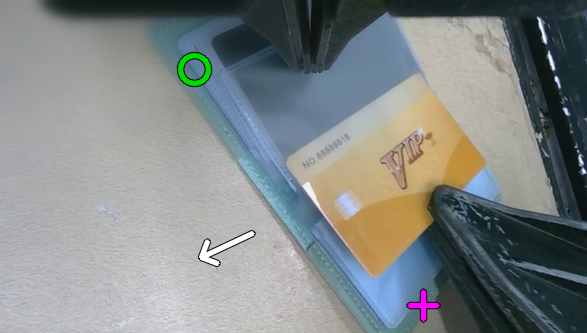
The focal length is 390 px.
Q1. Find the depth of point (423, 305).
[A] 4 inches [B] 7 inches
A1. B

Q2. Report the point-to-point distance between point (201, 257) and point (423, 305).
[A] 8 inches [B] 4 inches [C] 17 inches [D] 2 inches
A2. B

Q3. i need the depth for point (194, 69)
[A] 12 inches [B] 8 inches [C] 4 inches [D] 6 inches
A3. D

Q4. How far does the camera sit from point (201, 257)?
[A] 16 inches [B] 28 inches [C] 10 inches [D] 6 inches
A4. D

